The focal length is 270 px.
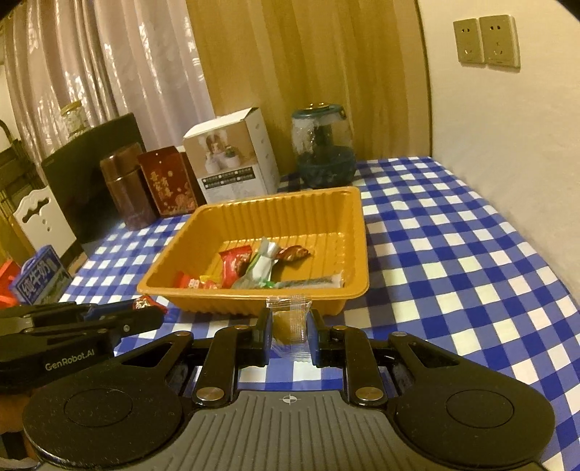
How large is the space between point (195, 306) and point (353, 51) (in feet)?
1.916

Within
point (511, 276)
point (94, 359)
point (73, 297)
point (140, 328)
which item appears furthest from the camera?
point (73, 297)

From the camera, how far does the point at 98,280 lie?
452mm

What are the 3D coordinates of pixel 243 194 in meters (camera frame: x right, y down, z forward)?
(-0.090, -0.112, 0.523)

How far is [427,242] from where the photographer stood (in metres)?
0.358

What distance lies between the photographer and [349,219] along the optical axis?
36.8 centimetres

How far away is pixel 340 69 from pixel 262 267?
1.524 ft

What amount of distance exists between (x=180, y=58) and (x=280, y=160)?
1.133m

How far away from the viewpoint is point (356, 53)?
465mm

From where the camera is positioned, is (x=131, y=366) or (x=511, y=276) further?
(x=511, y=276)

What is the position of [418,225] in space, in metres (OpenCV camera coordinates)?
(0.202, -0.040, 0.392)

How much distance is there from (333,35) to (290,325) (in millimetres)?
597

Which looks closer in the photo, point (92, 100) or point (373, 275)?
point (373, 275)

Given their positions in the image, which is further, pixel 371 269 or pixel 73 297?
pixel 73 297

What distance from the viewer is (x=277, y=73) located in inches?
19.61

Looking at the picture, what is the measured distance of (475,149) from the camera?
40.5 centimetres

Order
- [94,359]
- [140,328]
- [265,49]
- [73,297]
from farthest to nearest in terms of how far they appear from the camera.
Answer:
[265,49] > [73,297] > [140,328] > [94,359]

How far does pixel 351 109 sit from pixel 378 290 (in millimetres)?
441

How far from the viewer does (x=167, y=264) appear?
353mm

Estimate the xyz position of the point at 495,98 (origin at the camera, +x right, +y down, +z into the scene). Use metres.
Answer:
(0.336, -0.247, 0.292)

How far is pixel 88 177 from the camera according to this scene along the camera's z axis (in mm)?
707

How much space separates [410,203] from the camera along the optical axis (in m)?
0.446

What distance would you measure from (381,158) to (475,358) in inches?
21.11
